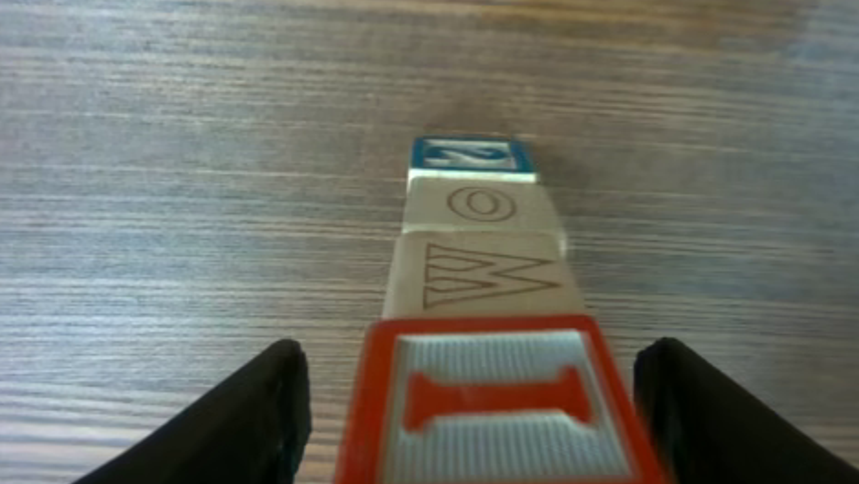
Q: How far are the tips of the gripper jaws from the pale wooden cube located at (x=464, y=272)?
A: About 1.7 cm.
